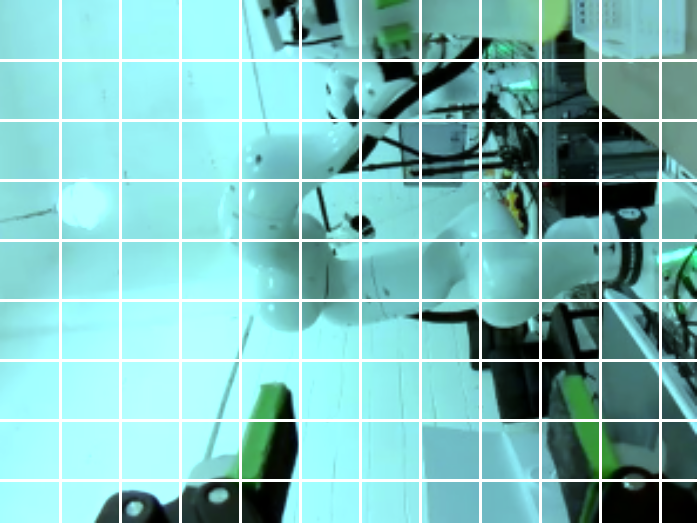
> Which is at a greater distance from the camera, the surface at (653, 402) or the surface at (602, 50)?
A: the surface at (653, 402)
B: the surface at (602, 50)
A
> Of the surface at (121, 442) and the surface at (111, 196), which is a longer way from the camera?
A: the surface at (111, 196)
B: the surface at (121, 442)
A
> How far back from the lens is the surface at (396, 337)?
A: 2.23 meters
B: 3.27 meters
B
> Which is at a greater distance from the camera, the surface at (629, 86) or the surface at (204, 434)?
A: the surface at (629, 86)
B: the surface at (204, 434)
B
